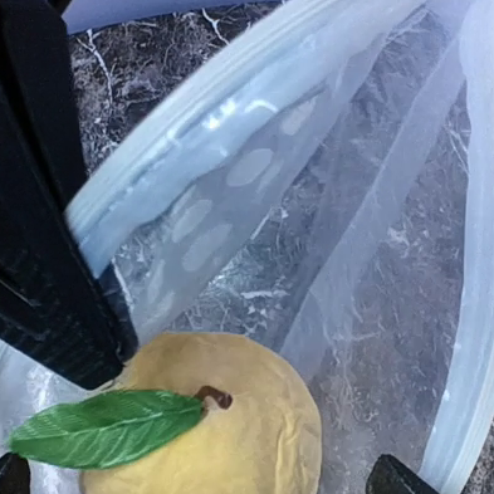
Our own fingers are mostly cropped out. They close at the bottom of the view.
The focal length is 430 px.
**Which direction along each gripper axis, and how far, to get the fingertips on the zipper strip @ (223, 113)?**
0.004 m right, 0.081 m up, 0.008 m forward.

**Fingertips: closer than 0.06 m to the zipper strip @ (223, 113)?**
No.

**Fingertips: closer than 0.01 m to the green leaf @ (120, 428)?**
No.

